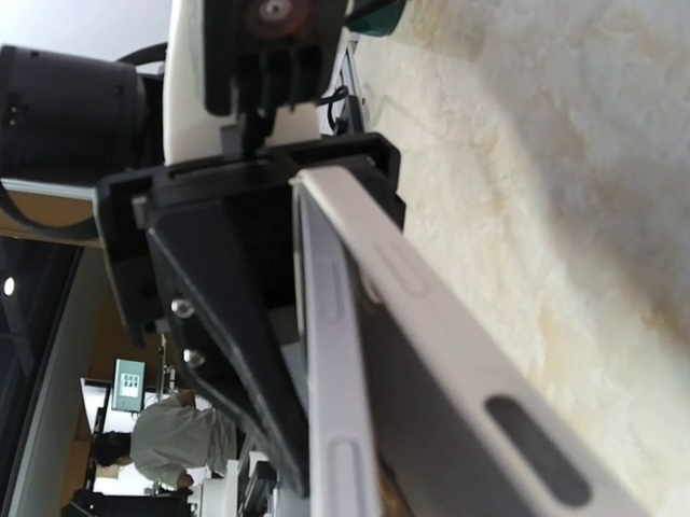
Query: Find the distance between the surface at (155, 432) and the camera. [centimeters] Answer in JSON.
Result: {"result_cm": 276.0}
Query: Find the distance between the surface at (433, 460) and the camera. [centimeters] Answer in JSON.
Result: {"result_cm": 8.2}
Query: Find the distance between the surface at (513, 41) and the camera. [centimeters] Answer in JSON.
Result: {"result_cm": 26.7}
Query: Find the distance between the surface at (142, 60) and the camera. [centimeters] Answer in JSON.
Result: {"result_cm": 23.8}
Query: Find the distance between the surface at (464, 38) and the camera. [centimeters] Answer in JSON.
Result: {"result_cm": 32.9}
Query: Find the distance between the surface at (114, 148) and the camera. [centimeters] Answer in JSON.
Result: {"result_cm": 20.9}
